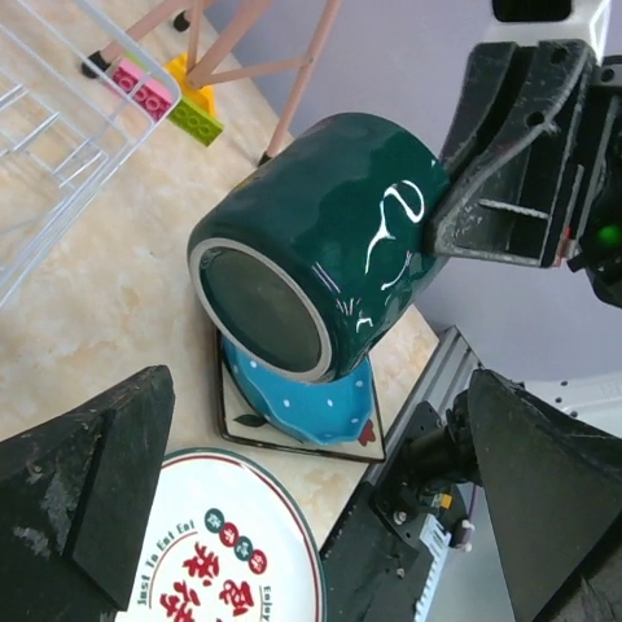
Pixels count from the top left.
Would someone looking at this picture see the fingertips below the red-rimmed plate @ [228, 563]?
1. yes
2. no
2. no

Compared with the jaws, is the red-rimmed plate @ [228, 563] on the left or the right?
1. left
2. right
1. left

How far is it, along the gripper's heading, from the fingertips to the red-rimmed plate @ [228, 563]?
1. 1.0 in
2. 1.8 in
2. 1.8 in

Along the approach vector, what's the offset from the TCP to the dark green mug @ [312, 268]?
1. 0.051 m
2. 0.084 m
1. 0.051 m

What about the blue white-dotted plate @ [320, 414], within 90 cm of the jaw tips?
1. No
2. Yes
2. Yes

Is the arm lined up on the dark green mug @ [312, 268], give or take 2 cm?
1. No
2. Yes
2. Yes

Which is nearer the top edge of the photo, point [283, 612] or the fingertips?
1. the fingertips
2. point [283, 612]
1. the fingertips

